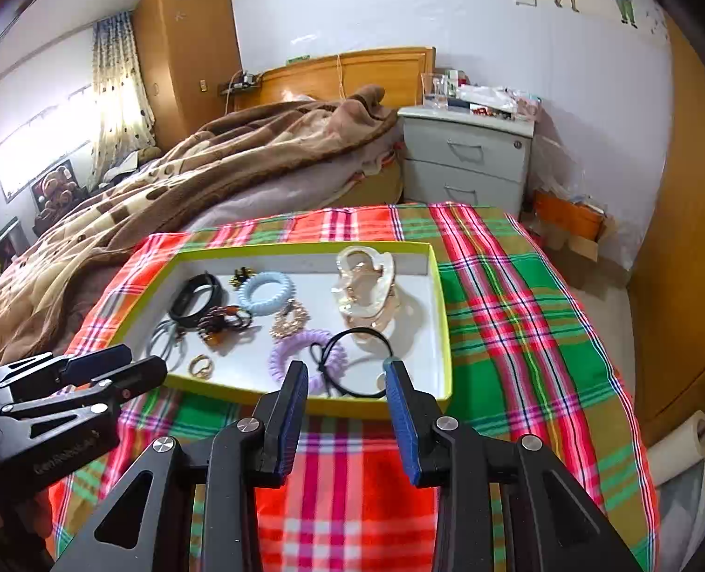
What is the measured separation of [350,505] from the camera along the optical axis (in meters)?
0.125

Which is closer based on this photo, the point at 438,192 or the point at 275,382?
the point at 275,382

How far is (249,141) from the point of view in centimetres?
93.0

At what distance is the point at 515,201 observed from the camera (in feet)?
2.313

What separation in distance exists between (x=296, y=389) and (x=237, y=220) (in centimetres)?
52.5

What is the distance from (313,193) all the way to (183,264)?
0.418 m

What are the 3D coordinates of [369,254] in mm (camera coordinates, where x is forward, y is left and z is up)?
(243, -14, 27)

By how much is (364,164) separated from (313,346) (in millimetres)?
694

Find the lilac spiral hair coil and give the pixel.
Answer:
[307, 353]

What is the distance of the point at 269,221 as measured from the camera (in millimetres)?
373

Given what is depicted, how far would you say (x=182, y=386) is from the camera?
0.173m

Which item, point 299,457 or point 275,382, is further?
point 275,382

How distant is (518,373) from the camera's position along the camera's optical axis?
0.174m

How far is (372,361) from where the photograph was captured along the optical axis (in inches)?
7.80

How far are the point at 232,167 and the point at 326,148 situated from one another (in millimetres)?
236

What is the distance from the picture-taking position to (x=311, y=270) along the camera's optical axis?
27.8 centimetres

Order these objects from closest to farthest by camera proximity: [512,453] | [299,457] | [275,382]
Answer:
[512,453] < [299,457] < [275,382]

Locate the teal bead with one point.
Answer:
[388, 363]

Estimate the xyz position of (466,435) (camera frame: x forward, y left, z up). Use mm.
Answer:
(69, -33, -42)
